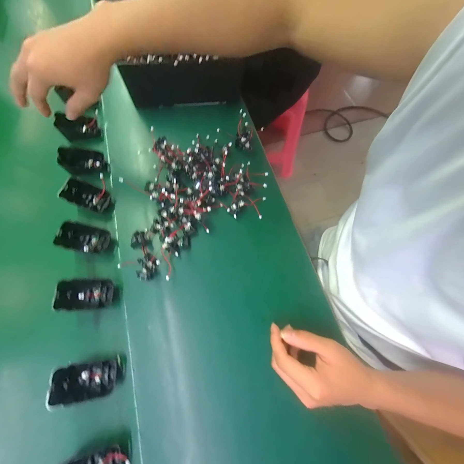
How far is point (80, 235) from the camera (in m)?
0.308
